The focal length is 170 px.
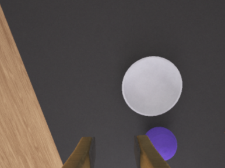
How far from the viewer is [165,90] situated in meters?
0.35

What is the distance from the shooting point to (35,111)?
104.4 centimetres

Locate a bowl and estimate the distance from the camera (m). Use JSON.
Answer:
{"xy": [151, 86], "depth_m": 0.349}

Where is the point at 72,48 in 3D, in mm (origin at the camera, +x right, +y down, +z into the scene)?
(-79, -69, 342)

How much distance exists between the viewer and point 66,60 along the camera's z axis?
1.132ft

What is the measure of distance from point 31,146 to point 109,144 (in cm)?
91.3

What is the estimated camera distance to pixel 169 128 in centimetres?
36.7

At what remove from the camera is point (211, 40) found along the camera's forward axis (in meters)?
0.34

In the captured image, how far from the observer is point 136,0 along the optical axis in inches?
12.96

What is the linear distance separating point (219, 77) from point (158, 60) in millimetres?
140

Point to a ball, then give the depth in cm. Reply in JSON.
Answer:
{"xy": [163, 141], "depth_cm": 30.6}

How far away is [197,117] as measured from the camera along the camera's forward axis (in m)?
0.36

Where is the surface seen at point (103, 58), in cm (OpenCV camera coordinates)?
(-1.7, -5.0, 34.5)

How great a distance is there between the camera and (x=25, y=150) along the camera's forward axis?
3.552ft
